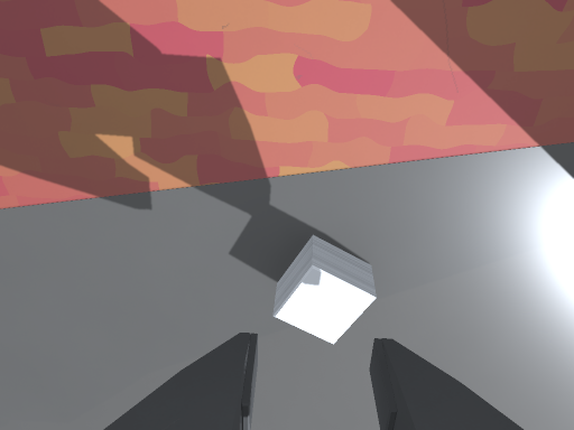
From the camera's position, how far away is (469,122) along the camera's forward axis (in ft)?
0.504

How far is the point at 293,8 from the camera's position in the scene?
0.139m

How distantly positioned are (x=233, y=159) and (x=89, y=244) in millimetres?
77

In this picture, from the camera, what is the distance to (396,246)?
181 millimetres

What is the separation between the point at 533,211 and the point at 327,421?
15.3cm

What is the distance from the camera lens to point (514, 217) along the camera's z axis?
0.561ft

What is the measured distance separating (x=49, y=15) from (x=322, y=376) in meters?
0.192

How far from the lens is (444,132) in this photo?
0.156m

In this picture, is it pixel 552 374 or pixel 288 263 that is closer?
pixel 288 263

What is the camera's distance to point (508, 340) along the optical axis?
20.4cm

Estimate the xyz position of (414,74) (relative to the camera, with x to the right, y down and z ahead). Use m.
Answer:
(0.042, -0.046, 0.147)

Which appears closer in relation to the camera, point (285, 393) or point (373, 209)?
point (373, 209)

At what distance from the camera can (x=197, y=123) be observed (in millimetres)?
160

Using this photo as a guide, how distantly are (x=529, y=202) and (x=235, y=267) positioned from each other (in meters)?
0.119

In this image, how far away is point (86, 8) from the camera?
14.3cm

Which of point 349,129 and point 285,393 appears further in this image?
point 285,393

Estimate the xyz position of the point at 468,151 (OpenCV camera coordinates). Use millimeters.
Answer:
(65, -23, 159)
